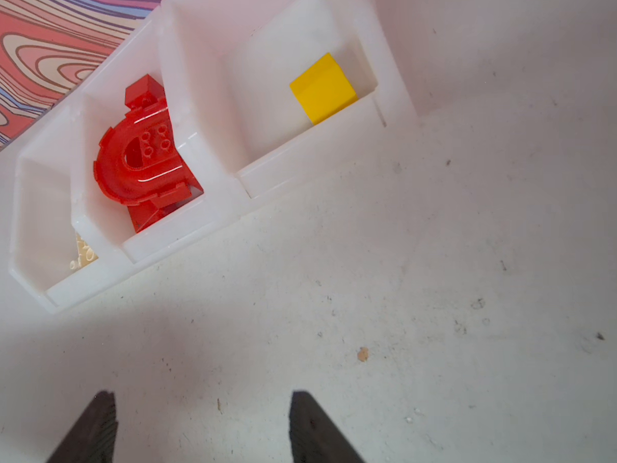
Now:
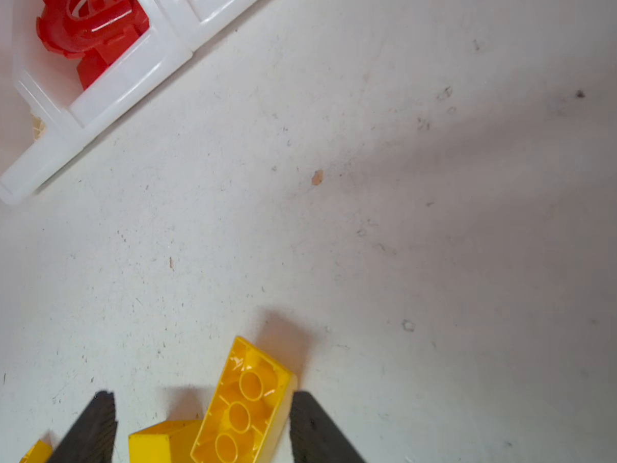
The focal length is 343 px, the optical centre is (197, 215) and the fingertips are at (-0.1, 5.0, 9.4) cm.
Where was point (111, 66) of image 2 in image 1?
[165, 217]
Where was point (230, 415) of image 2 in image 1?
out of view
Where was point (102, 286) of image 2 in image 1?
[146, 413]
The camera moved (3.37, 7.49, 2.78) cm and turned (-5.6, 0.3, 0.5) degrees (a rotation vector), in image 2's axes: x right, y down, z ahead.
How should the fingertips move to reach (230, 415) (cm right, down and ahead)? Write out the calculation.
Same point in image 1: out of view, so can't triangulate
Estimated depth ≈ 16.8 cm
Right of the camera ≈ 1.7 cm
Down from the camera ≈ 9.2 cm
From the fingertips = (right, down, depth) - fingertips = (1.7, 9.2, 16.8) - (-0.1, 5.0, 9.4) = (1.8, 4.2, 7.4) cm
Between the fingers? no
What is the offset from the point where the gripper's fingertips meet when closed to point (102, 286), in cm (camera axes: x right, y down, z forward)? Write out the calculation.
Same point in image 1: (146, 413)
Lens distortion: small, but non-square pixels can throw off triangulation
Estimated depth ≈ 27.8 cm
Right of the camera ≈ -7.7 cm
Down from the camera ≈ 5.4 cm
From the fingertips = (right, down, depth) - fingertips = (-7.7, 5.4, 27.8) - (-0.1, 5.0, 9.4) = (-7.6, 0.4, 18.4) cm
Between the fingers? no
